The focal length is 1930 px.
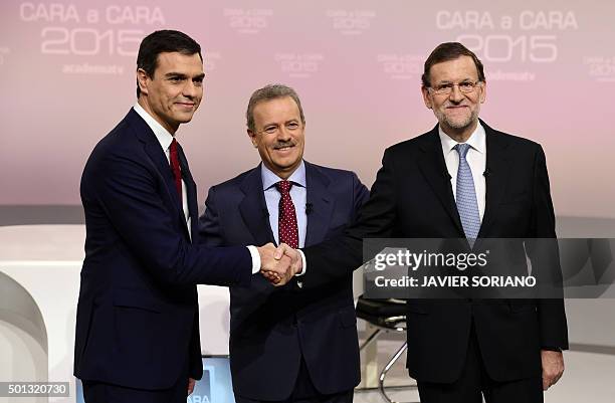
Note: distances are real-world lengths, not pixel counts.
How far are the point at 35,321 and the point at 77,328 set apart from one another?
2775mm

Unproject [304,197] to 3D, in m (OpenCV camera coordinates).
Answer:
(-0.01, -0.01, 5.66)

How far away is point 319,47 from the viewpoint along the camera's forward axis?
12273 mm

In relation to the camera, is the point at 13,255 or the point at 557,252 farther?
the point at 13,255

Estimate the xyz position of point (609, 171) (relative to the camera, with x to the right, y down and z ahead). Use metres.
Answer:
(2.03, -0.20, 12.98)

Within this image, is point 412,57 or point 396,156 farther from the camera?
point 412,57

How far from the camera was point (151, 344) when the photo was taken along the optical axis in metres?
5.01

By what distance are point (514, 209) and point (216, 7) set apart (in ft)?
23.3

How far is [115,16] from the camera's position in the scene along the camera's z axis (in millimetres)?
12047

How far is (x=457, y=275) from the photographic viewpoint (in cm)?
541

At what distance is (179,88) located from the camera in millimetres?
5105

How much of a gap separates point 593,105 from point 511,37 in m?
0.84

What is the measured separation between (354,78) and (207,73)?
94 cm

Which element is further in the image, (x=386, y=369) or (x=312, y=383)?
(x=386, y=369)

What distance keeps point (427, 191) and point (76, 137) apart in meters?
7.43

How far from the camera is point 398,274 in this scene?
5992 mm

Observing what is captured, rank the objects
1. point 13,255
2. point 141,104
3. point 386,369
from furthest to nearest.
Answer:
1. point 386,369
2. point 13,255
3. point 141,104

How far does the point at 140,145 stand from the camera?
5020 mm

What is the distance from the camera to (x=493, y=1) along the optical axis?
1230cm

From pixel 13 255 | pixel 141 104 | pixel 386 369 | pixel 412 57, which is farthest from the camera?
pixel 412 57

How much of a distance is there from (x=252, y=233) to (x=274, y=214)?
0.30ft

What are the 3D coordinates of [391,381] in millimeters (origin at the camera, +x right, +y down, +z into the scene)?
(463, 992, 10664)

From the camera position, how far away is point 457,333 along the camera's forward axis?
17.3 feet
